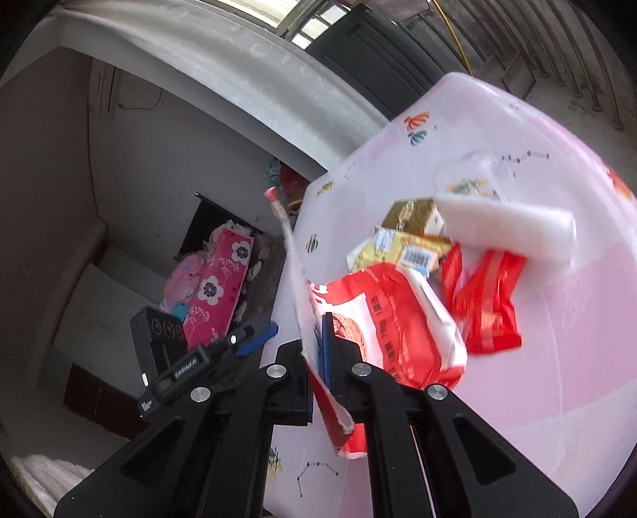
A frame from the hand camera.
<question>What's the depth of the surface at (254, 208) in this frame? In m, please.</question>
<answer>2.18 metres</answer>
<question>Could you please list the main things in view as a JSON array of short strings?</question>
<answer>["black gripper", "red and white packet", "small red packet", "gold packets", "white roll", "table with a pink and white cover", "pink floral item", "metal railing"]</answer>
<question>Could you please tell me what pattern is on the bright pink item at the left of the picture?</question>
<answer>White flowers with dark centres</answer>
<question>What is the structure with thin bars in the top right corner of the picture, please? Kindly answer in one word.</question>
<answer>Railing</answer>
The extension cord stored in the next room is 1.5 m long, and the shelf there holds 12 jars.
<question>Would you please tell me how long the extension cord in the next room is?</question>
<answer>1.5 m</answer>
